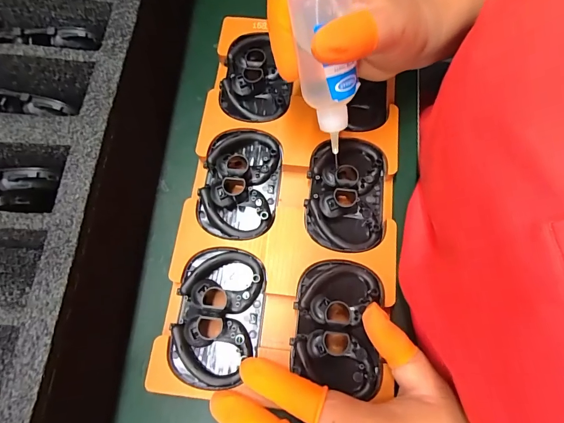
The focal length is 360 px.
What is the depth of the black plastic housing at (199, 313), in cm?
24.0
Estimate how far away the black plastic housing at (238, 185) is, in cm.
27.2
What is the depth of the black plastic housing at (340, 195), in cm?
26.7
